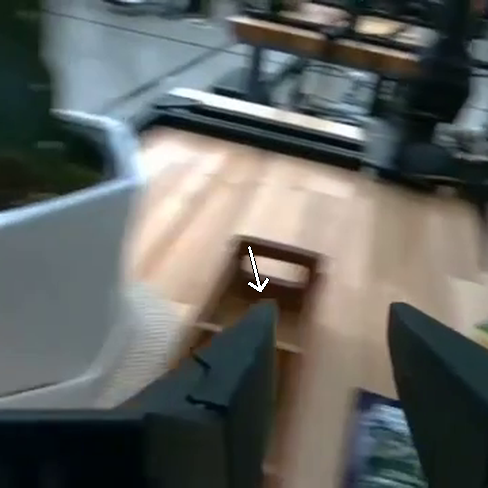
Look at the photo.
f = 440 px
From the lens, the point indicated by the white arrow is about 13.5 inches away.
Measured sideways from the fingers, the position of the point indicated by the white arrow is 1.7 inches left.
